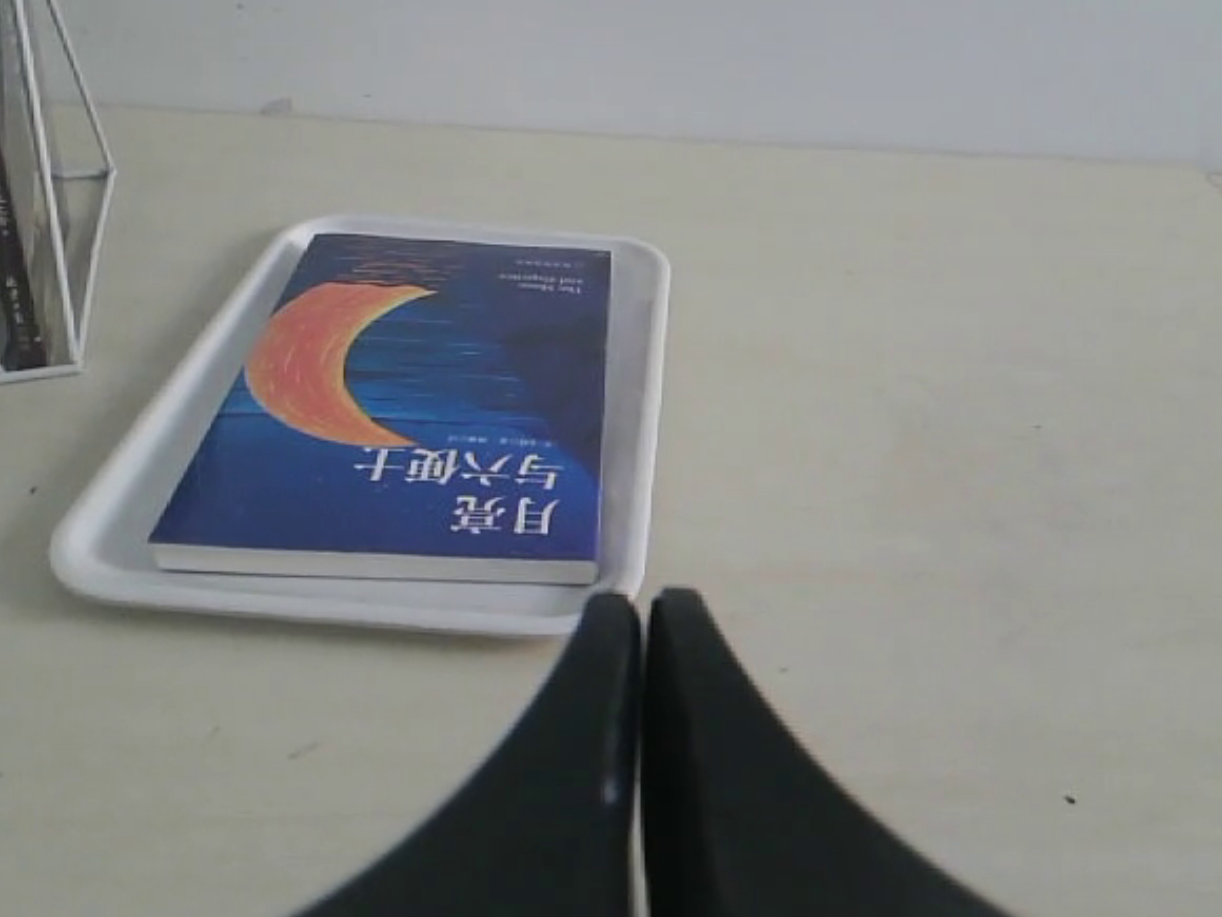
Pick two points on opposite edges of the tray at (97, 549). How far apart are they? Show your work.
Actual size ≈ 19.5 cm
Opposite edges: (149, 403), (653, 445)
Size in pixels = sqrt((653 - 149)^2 + (445 - 403)^2) = 506 px
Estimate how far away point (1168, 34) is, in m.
0.620
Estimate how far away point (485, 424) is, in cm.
40.1
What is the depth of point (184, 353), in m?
0.452
